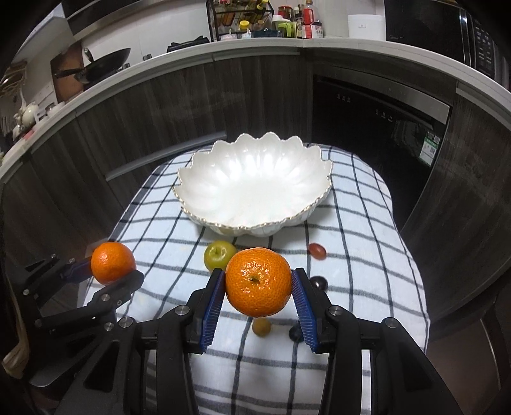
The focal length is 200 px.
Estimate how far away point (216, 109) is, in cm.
67.8
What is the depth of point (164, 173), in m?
0.47
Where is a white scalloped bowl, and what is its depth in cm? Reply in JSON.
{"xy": [198, 178], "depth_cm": 38.3}
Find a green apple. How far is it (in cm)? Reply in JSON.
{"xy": [217, 253], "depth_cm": 24.9}
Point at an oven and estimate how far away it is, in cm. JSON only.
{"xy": [377, 115], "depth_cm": 45.2}
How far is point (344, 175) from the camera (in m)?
0.40
